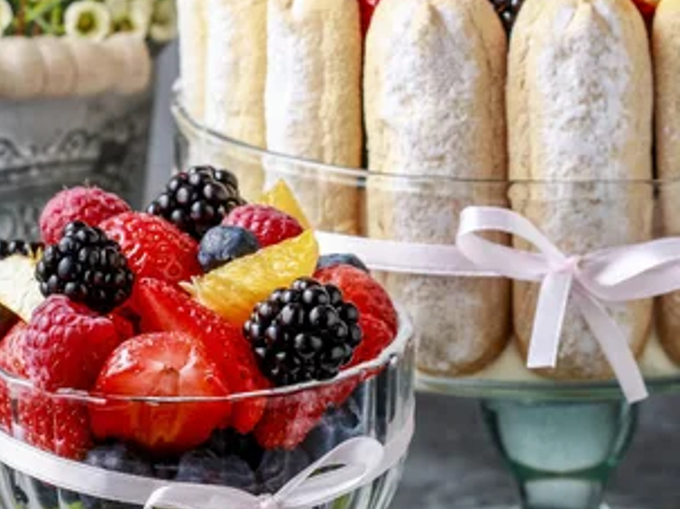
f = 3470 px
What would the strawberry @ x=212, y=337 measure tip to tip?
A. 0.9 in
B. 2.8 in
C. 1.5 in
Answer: C.
